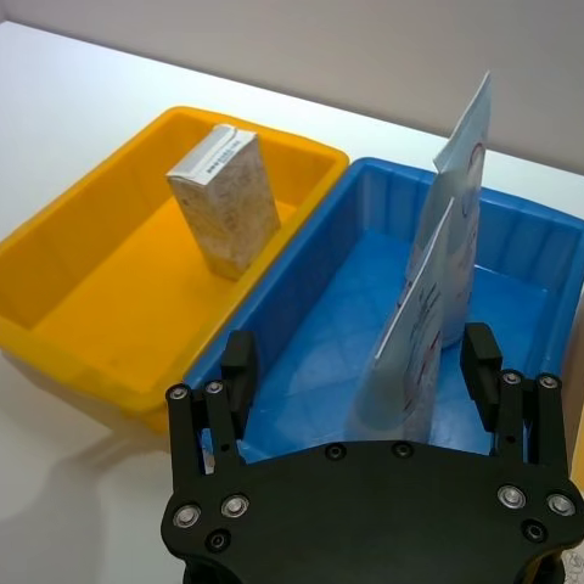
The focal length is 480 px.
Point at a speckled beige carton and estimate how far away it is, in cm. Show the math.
Pixel: (226, 201)
Edge pixels: (186, 221), (269, 181)
Span in the image = sqrt((269 - 186)^2 + (221 - 181)^2) = 92 px
Physical span ≈ 6.4 cm
Distance = focal length * physical span / span in the image = 480 * 6.4 / 92 = 33.4 cm
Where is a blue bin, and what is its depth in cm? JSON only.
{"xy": [314, 329], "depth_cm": 35.5}
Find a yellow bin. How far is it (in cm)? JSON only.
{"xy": [71, 304], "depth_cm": 37.7}
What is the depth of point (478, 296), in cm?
36.9
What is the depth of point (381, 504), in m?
0.10
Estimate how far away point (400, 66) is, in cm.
44.8
